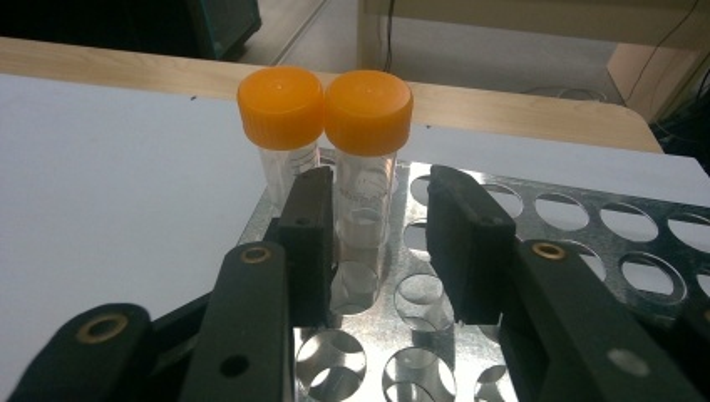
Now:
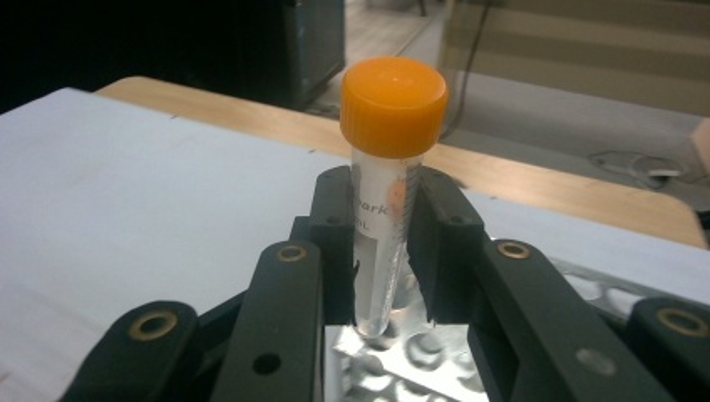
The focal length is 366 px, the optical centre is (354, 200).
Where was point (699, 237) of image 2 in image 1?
[656, 144]
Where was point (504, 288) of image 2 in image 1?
on the gripper
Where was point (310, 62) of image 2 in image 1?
[220, 22]
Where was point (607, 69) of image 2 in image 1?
[528, 0]
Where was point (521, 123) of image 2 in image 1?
[452, 68]
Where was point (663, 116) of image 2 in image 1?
[581, 49]
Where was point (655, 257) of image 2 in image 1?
[617, 169]
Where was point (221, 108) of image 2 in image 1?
[76, 61]
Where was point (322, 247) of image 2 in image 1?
on the gripper
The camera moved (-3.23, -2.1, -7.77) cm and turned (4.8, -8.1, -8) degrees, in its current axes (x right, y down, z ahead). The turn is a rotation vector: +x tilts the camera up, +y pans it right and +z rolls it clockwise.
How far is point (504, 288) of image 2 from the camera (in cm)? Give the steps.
Match in image 1: it moves with the camera, so can't triangulate
Depth ≈ 6.1 cm
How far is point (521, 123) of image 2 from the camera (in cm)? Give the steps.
Match in image 1: (452, 68)
Lens distortion: small
Corrected for the turn = (452, 68) rotated by (-4.8, 8.1, 8) degrees = (523, 115)
Disparity in y = 115 - 123 = -8 px, too small to triangulate
Depth ≈ 181.5 cm
